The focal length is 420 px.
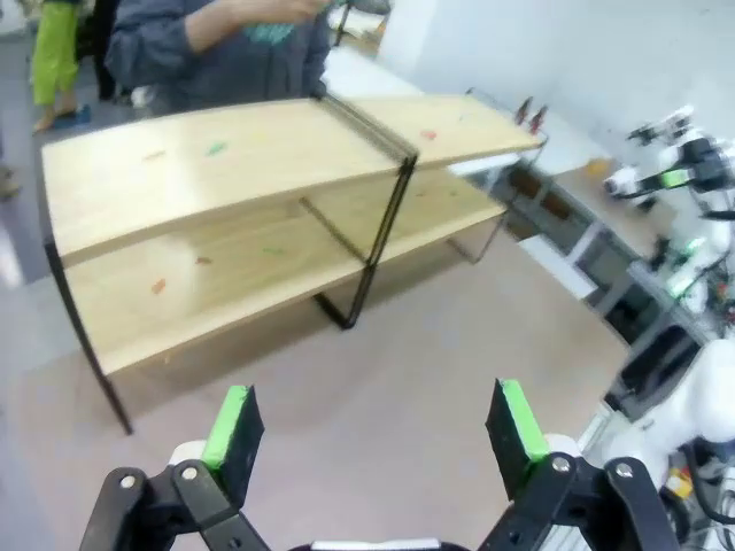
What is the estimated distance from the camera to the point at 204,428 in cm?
54.3

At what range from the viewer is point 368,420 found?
0.628 metres

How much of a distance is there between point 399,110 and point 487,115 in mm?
238

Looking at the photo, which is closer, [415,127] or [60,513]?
[60,513]

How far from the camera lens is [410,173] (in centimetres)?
51.6

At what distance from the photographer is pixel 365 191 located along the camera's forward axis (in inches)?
30.46

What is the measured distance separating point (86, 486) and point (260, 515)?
24.6cm

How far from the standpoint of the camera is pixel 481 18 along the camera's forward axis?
204.5 centimetres

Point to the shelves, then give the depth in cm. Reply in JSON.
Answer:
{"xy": [229, 160], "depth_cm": 41.2}

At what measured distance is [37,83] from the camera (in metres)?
1.740

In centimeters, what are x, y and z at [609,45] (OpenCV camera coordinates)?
(204.3, -200.2, 269.7)

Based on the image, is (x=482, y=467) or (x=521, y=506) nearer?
(x=521, y=506)

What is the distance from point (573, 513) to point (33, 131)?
3.209 meters

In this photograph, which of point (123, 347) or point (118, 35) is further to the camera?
point (118, 35)

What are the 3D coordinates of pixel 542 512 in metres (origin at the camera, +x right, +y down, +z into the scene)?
(0.042, 0.055, 0.083)

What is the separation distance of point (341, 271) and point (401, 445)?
0.935 feet

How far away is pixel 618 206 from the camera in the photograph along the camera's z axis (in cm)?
194.7

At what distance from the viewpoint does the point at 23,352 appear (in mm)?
1221
